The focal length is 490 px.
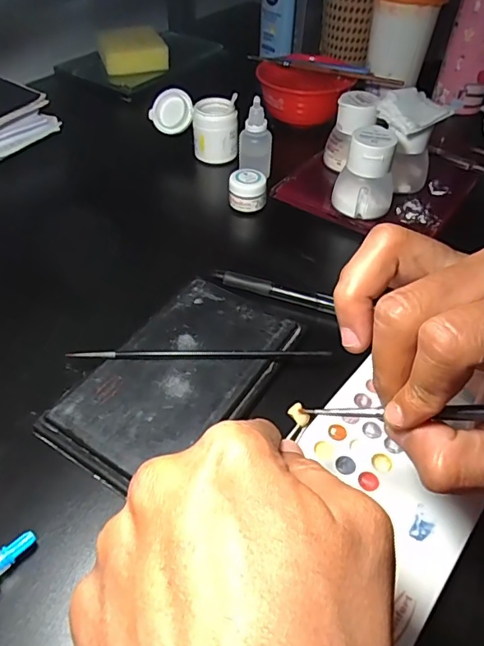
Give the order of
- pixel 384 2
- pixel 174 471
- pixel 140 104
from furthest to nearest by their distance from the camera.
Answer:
pixel 140 104, pixel 384 2, pixel 174 471

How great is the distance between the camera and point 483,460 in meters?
0.18

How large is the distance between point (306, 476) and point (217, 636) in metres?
0.07

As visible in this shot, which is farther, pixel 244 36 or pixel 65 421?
pixel 244 36

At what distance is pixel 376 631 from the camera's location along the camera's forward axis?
5.07 inches

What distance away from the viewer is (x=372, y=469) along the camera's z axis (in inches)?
10.17

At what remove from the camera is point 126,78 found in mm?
614

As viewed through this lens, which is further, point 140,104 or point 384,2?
point 140,104

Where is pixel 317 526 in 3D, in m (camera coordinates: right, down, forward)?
(0.021, 0.058, 0.139)

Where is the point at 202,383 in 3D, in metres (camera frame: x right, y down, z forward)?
(-0.024, 0.036, 0.291)

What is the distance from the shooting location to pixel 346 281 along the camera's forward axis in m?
0.20

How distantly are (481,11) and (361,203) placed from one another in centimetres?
29.6

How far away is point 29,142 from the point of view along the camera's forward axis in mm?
488

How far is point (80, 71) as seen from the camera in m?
0.62

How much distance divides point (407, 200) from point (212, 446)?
35.8cm

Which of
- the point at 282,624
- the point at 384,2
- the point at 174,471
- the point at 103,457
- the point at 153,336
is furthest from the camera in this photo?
the point at 384,2

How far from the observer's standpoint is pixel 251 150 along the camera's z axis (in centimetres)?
45.2

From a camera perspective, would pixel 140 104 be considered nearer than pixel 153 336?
No

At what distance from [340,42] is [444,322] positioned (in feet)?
1.92

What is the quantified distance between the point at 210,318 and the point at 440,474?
0.19 metres

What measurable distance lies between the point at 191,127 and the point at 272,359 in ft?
0.96

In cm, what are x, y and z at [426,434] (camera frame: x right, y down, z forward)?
(7.1, 4.3, 18.7)

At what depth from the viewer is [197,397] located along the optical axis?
0.930ft
